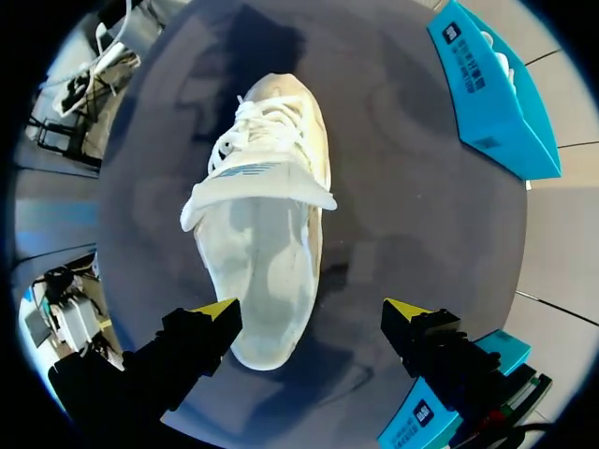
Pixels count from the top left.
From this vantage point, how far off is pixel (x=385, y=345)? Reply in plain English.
Relative to the camera, pixel (x=385, y=345) sits at a depth of 10.1 inches.
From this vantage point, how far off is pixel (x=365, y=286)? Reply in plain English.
Relative to the camera, pixel (x=365, y=286) sits at a depth of 9.6 inches.
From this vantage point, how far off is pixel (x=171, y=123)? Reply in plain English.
Relative to the camera, pixel (x=171, y=123) sits at a depth of 7.9 inches.
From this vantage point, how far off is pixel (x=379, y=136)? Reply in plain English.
Relative to the camera, pixel (x=379, y=136) sits at a depth of 9.1 inches.
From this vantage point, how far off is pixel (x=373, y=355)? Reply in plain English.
Relative to the camera, pixel (x=373, y=355) sits at a depth of 10.1 inches.
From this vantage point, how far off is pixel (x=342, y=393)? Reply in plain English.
Relative to the camera, pixel (x=342, y=393) sits at a depth of 10.2 inches.
